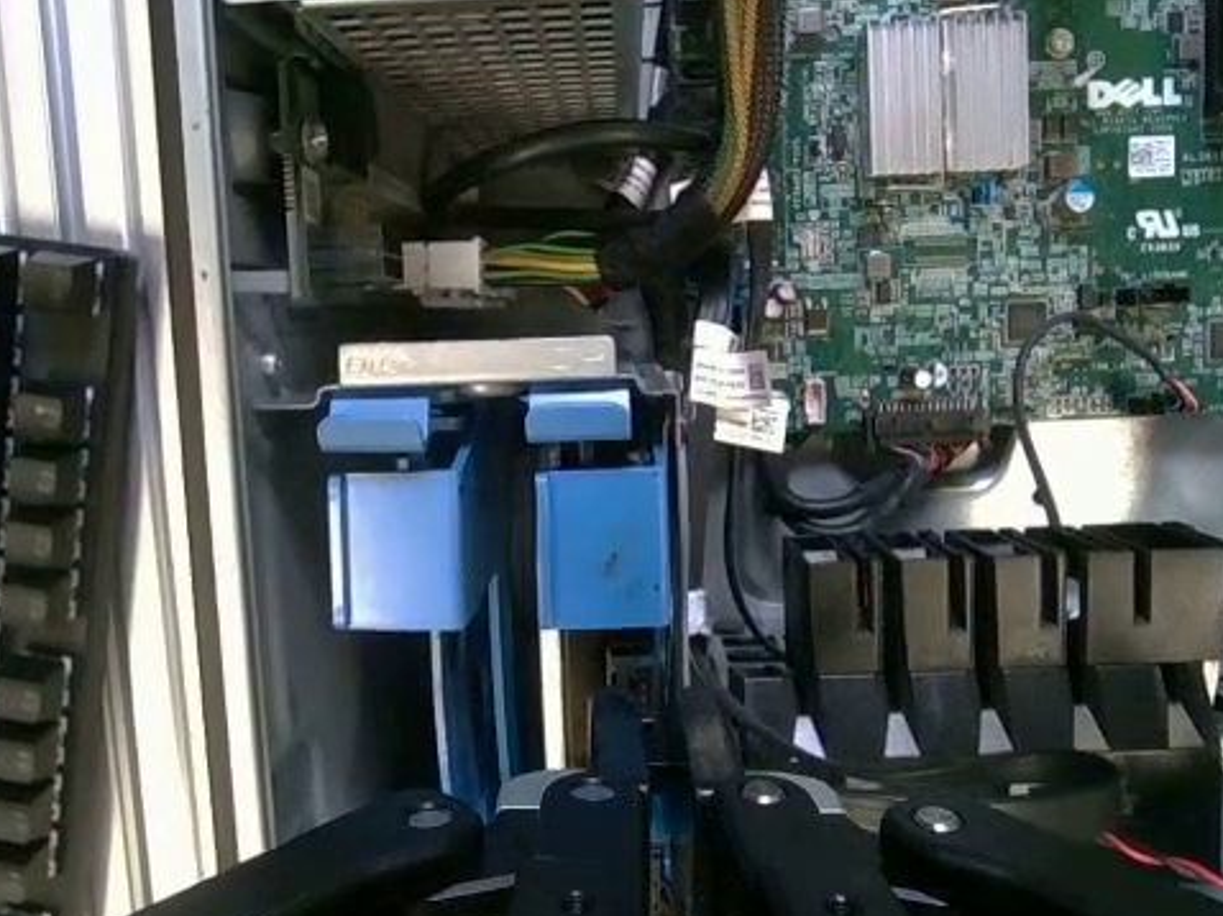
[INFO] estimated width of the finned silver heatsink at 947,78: 4 cm.
